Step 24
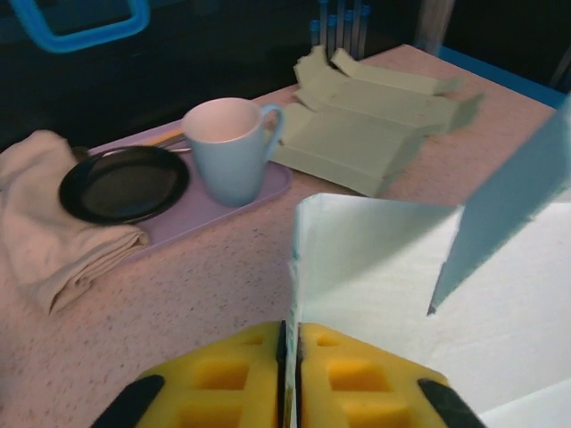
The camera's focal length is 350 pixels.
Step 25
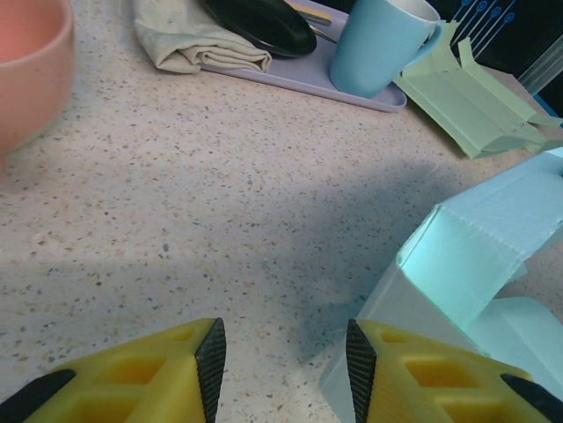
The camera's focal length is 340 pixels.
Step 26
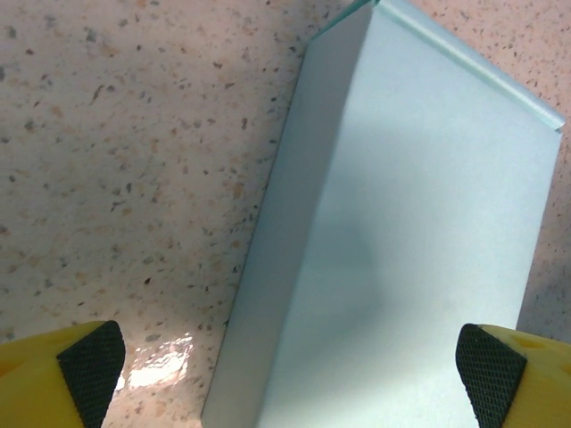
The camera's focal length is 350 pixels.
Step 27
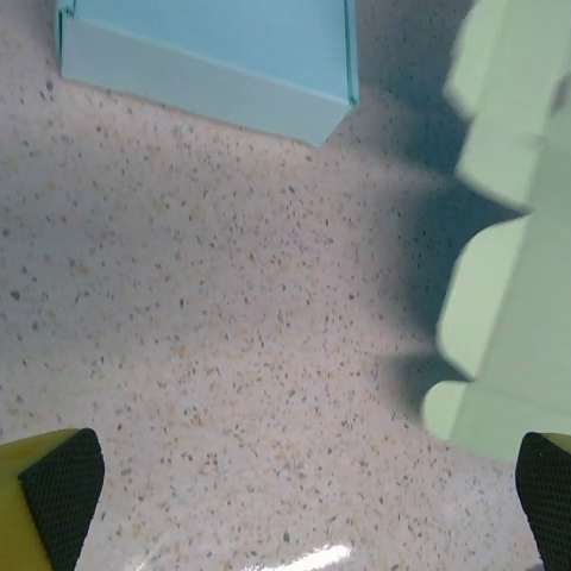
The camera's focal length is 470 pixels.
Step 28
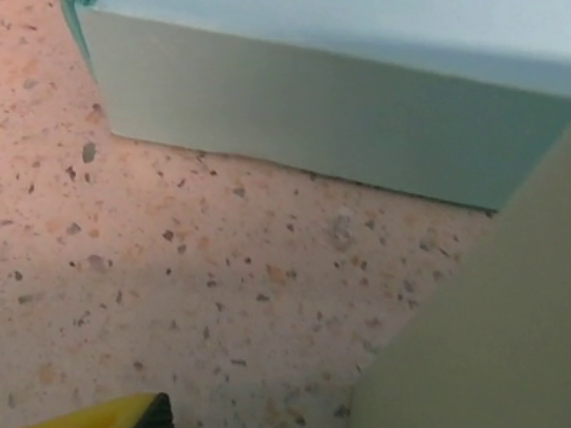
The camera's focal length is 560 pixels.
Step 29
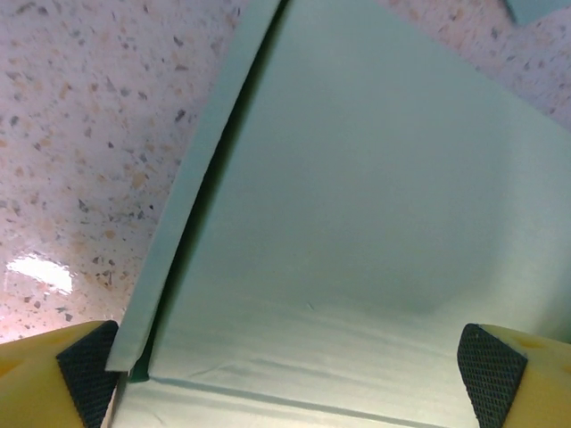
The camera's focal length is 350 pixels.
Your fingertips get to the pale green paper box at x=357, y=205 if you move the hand two centimetres to the right, three centimetres up and three centimetres forward.
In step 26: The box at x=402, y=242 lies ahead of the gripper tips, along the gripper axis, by three centimetres.
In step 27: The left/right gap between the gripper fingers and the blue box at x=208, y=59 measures five centimetres to the left.
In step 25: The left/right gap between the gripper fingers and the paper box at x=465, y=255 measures seven centimetres to the right.
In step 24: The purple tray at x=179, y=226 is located thirty-three centimetres from the end effector's fingertips.
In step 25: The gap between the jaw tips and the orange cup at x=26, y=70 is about sixteen centimetres.
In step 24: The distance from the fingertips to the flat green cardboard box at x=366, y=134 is forty-five centimetres.
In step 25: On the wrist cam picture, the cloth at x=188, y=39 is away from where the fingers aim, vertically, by seven centimetres up.
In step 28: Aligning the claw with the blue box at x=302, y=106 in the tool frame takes zero centimetres to the right and four centimetres up.
